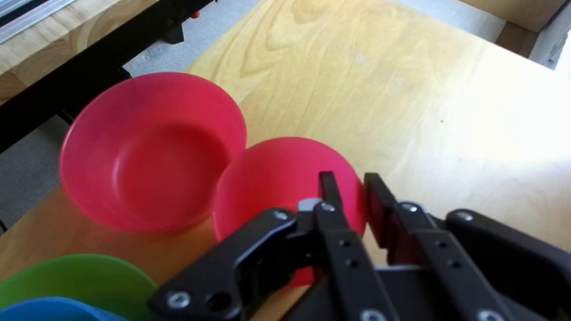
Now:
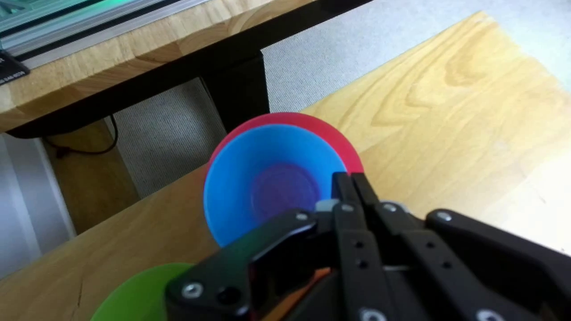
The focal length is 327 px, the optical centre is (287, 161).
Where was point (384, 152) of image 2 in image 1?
[261, 96]
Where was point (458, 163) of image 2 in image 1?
[331, 83]
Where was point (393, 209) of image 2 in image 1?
on the gripper
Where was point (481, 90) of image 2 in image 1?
[328, 20]
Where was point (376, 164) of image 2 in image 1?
[257, 109]
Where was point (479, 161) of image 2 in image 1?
[348, 75]
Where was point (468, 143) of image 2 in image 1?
[334, 64]
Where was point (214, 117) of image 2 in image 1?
hidden
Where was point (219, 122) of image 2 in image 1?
hidden
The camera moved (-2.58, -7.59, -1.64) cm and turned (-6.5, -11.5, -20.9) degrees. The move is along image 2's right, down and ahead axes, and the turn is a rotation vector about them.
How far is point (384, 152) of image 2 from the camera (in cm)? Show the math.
Match in image 1: (261, 96)
Lens distortion: small
Corrected for the turn = (261, 96) rotated by (6.5, 11.5, 20.9) degrees = (359, 63)
Shift in y = 63 - 152 = -89 px
Pixels from centre = 63 - 161 = -98 px
Depth = (focal length * move down - pixels from centre * move ahead) / shift = (327 * (-7.59) - (-98) * (-1.64)) / (-89) = (-2481.93 - 160.72) / (-89) = -2642.65 / (-89) = 29.7 cm
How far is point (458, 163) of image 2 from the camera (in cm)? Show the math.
Match in image 1: (331, 83)
Lens distortion: small
Corrected for the turn = (331, 83) rotated by (6.5, 11.5, 20.9) degrees = (437, 73)
Shift in y = 73 - 163 = -90 px
Pixels from centre = 73 - 161 = -88 px
Depth = (focal length * move down - pixels from centre * move ahead) / shift = (327 * (-7.59) - (-88) * (-1.64)) / (-90) = (-2481.93 - 144.32) / (-90) = -2626.25 / (-90) = 29.2 cm
